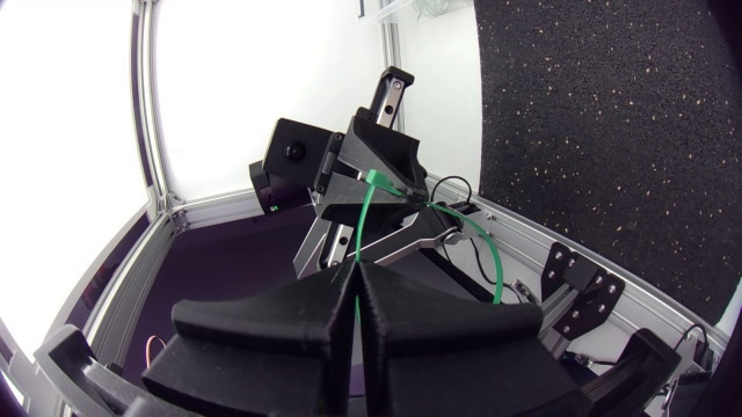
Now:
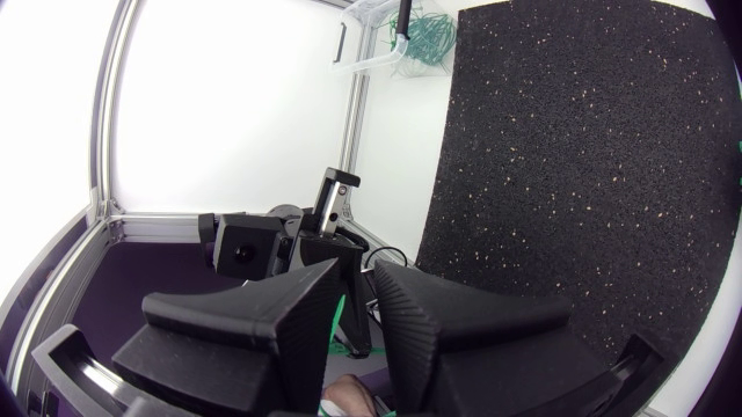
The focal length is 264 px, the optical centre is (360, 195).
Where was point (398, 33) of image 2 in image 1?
out of view
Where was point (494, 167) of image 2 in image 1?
[534, 80]
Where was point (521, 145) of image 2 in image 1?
[553, 53]
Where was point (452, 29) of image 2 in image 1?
out of view
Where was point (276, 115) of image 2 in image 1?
[315, 78]
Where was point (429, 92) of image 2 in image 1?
[457, 25]
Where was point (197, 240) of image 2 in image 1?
[260, 211]
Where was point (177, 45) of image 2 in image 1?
[203, 38]
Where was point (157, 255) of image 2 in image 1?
[223, 247]
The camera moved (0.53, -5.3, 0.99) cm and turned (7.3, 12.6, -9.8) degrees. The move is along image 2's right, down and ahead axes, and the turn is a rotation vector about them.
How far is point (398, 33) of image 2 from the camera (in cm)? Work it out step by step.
Match in image 1: out of view, so can't triangulate
Estimated depth ≈ 37.6 cm
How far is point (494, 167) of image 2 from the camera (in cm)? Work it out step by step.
Match in image 1: (534, 80)
Lens distortion: too large to triangulate
Estimated depth ≈ 41.1 cm
